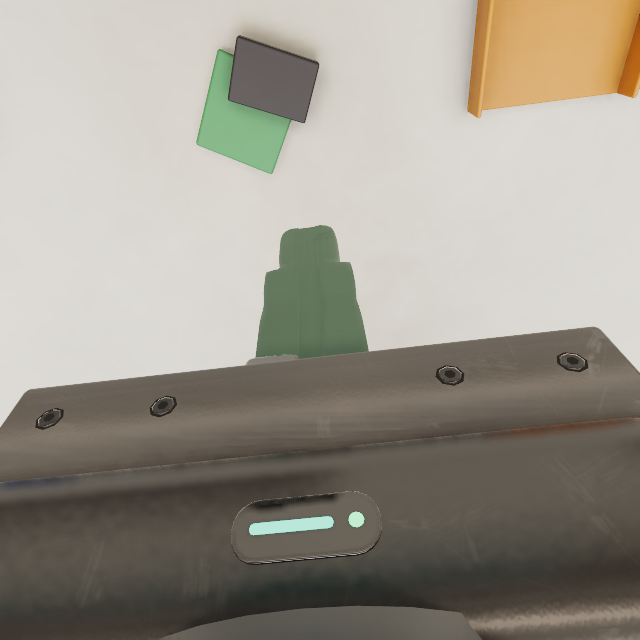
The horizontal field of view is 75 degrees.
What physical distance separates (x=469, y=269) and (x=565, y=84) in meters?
0.143

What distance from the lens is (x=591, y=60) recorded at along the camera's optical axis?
0.862 ft

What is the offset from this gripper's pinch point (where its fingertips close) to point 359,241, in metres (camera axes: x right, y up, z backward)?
(0.036, 0.036, -0.175)

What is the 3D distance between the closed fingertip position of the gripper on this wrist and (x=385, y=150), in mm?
169

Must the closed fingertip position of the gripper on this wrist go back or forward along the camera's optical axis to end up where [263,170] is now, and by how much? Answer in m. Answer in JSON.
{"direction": "forward", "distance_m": 0.133}

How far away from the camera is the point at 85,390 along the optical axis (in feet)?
0.260

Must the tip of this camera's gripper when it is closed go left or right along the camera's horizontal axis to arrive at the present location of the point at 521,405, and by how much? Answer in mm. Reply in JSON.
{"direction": "right", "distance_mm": 35}

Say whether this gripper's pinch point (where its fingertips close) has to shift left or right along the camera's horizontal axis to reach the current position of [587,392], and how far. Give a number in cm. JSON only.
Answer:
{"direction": "right", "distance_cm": 4.6}

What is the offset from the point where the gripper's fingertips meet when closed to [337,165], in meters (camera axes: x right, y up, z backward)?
(0.016, 0.084, -0.137)

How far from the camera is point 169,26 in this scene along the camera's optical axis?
24.5 centimetres

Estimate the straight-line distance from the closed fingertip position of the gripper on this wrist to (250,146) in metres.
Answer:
0.159

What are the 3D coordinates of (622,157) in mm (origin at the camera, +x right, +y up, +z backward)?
(221, 119, -304)

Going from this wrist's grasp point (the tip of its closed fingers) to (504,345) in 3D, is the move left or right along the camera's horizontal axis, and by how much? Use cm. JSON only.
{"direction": "right", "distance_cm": 3.7}

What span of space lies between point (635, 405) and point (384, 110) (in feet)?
0.866

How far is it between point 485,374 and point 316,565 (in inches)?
1.61

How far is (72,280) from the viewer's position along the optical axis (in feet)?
1.138

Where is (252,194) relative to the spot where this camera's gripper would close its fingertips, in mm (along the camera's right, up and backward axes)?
(-46, 66, -147)

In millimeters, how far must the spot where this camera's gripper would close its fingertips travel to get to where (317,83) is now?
163

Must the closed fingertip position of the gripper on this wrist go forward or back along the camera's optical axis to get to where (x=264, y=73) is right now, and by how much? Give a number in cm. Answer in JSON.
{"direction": "forward", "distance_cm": 8.8}

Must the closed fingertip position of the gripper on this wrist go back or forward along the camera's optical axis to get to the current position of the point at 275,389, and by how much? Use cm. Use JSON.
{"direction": "back", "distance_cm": 8.8}
